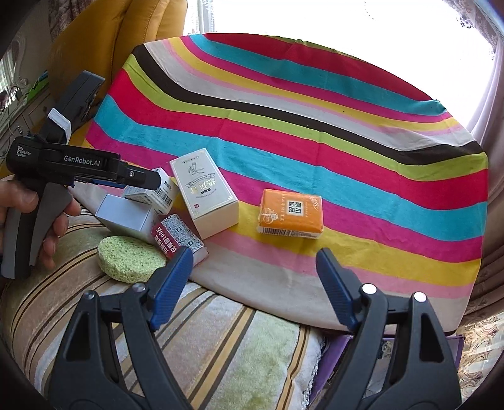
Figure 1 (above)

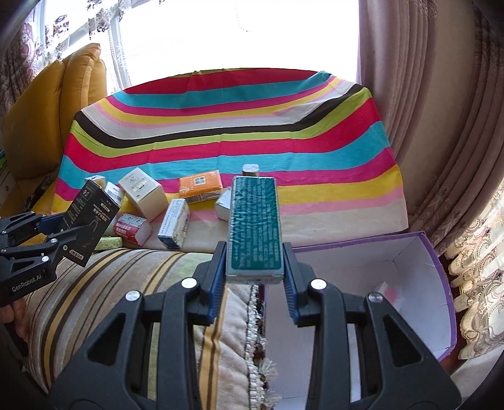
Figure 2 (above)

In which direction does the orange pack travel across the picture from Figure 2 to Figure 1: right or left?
Right.

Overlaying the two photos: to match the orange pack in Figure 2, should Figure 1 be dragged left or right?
Left.

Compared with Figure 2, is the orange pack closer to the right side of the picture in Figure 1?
Yes.

